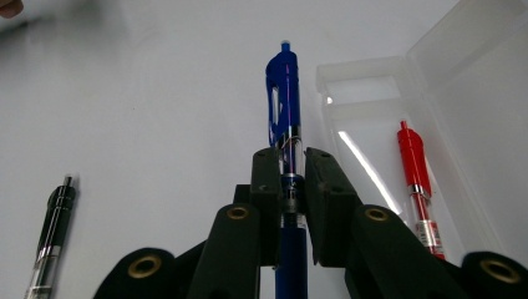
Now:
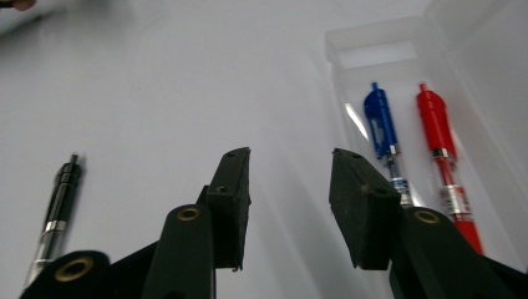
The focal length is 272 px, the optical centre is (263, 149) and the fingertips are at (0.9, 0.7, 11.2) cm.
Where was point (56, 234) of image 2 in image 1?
[51, 260]
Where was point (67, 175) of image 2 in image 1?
[61, 198]
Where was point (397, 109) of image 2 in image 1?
[381, 144]
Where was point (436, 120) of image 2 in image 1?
[414, 157]
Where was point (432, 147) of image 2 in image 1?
[410, 183]
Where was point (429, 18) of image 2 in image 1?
[410, 59]
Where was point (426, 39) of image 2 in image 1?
[408, 79]
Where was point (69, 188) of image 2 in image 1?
[63, 212]
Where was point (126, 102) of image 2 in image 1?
[120, 122]
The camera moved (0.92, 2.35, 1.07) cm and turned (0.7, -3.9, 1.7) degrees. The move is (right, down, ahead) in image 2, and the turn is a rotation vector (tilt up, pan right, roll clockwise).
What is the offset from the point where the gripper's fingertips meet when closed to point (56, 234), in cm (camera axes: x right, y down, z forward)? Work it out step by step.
Match in image 1: (51, 260)
Lens distortion: small
With the camera's turn undone = (51, 260) rotated by (-0.7, 3.9, -1.7) degrees = (82, 264)
Shift in y = 264 - 234 = 30 px
Pixels from centre = 264 - 149 = 115 px
Depth = (focal length * move down - pixels from centre * move ahead) / shift = (272 * 2.35 - 115 * 1.07) / 30 = (639.2 - 123.05) / 30 = 516.15 / 30 = 17.2 cm
Right of the camera: about -13.3 cm
Down from the camera: about 5.5 cm
Offset = (right, down, depth) - fingertips = (-13.3, 5.5, 17.2) - (0.9, 0.7, 11.2) = (-14.2, 4.8, 6.0) cm
Would the fingertips close on that exact spot? no
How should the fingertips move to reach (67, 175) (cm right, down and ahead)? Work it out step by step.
Match in image 1: (61, 198)
Lens distortion: small
With the camera's turn undone = (61, 198) rotated by (-0.7, 3.9, -1.7) degrees = (89, 205)
Shift in y = 205 - 175 = 30 px
Pixels from centre = 205 - 149 = 56 px
Depth = (focal length * move down - pixels from centre * move ahead) / shift = (272 * 2.35 - 56 * 1.07) / 30 = (639.2 - 59.92) / 30 = 579.28 / 30 = 19.3 cm
Right of the camera: about -14.1 cm
Down from the camera: about 1.8 cm
Offset = (right, down, depth) - fingertips = (-14.1, 1.8, 19.3) - (0.9, 0.7, 11.2) = (-15.0, 1.1, 8.1) cm
Would the fingertips close on that exact spot? no
